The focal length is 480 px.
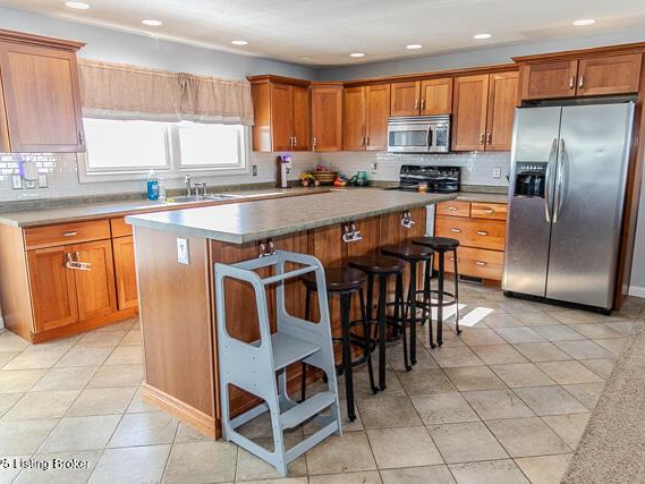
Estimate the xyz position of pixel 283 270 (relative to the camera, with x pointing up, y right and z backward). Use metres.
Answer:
(-0.15, -0.21, -2.60)

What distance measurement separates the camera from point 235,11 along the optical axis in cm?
365

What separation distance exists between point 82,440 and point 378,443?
1433mm

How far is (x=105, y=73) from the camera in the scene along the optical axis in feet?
13.8

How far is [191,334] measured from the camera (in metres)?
2.37

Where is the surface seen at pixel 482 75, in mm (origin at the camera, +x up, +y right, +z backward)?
(1718, 1648, -4869)

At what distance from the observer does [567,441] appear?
7.47ft

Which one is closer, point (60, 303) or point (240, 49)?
point (60, 303)

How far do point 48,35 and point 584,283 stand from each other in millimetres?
4893

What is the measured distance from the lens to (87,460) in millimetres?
2176

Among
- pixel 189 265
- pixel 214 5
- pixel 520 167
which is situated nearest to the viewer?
pixel 189 265

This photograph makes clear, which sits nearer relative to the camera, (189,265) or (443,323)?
(189,265)

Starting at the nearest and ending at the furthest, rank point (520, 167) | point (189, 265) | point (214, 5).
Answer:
1. point (189, 265)
2. point (214, 5)
3. point (520, 167)

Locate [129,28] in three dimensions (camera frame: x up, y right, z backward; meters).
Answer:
(1.90, -1.72, -4.27)

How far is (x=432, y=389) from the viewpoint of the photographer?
110 inches

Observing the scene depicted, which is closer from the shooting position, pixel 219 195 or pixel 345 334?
pixel 345 334

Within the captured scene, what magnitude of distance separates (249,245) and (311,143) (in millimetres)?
3857

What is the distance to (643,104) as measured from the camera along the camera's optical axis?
379 centimetres

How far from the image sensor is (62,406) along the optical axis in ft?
8.71

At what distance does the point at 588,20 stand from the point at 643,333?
8.51 feet

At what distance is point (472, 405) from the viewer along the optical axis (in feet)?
8.58

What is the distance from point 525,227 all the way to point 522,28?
1.77m

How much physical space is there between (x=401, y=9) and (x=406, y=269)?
6.52 ft
